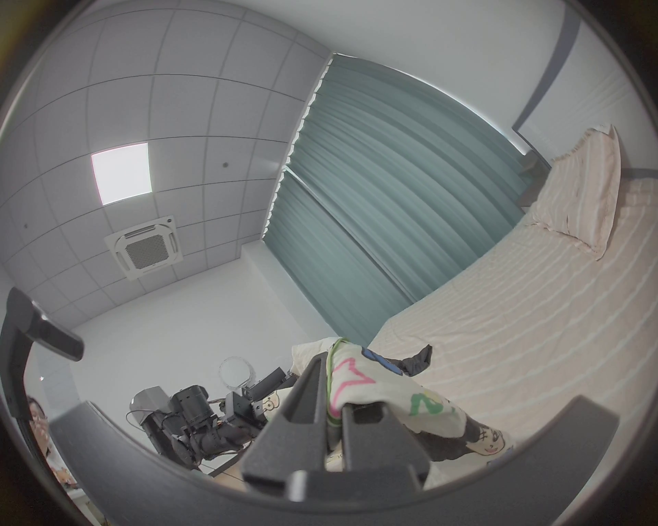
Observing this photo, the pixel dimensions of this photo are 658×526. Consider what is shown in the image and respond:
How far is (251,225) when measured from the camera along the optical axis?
3010 mm

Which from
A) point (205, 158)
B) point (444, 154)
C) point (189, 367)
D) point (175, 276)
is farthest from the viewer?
point (175, 276)

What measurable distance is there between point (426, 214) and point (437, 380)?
1.46 meters

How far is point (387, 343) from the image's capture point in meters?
1.23

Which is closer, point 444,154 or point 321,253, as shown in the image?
point 444,154

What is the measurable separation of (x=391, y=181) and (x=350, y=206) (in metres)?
0.55

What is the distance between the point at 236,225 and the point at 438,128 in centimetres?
301.1

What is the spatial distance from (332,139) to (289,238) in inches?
66.43

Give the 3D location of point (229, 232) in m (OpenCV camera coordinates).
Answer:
(-1.662, -0.516, 2.723)

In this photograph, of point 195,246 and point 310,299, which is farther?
point 310,299

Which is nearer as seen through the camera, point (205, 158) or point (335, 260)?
point (205, 158)

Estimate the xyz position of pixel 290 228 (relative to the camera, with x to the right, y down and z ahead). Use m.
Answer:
(-0.613, -0.566, 2.845)

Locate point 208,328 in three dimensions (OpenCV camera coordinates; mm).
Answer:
(-1913, 1052, 2396)

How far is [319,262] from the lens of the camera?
2665 mm

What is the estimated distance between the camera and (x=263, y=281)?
307.6 centimetres

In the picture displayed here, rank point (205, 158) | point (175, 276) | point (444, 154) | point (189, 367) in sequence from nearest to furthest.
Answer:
point (444, 154), point (205, 158), point (189, 367), point (175, 276)

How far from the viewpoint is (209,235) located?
2.45m

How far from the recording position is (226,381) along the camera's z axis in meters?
2.05

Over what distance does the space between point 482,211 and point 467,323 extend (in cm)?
113.6

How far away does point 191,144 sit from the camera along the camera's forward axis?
130.9cm

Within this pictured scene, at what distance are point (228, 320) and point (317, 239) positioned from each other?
198.9 cm

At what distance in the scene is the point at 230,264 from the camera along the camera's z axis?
3.27 metres

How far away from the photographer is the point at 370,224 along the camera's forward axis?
192.8 centimetres
